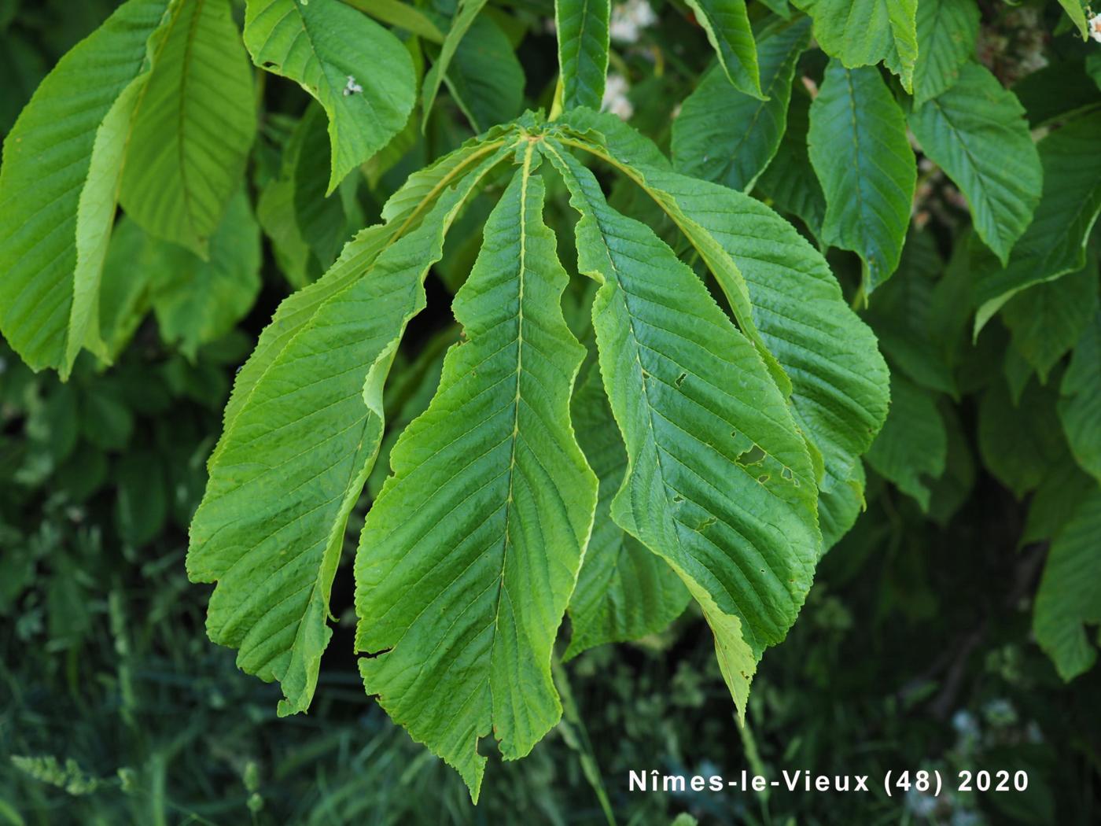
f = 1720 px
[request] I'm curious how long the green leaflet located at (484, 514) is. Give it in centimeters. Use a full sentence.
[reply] In real life, the green leaflet located at (484, 514) is about 19 centimetres long.
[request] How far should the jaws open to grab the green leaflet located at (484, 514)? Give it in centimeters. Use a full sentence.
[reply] Width-wise, the green leaflet located at (484, 514) comes in at 6 centimetres.
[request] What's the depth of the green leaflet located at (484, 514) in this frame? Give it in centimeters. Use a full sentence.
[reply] From the look of it, the green leaflet located at (484, 514) is 50 centimetres from the camera.
